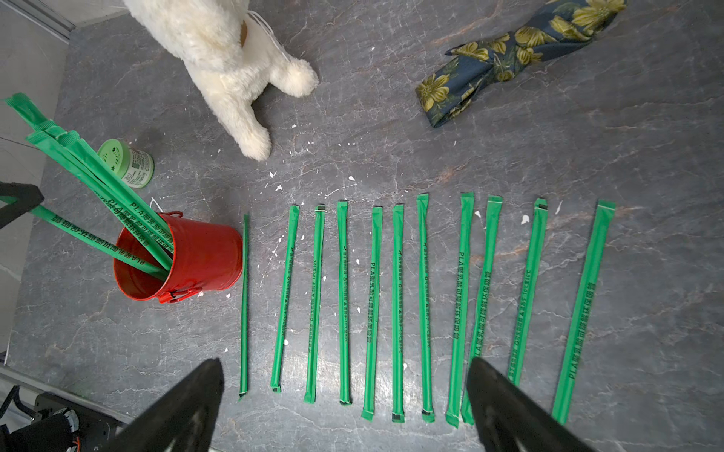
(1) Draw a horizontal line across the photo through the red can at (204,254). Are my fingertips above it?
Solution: no
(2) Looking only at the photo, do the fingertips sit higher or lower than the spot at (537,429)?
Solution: higher
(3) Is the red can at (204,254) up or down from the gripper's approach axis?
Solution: down
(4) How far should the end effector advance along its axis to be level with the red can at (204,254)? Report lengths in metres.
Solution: around 0.201 metres
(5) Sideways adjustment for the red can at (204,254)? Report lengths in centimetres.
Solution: 18.0 centimetres to the left
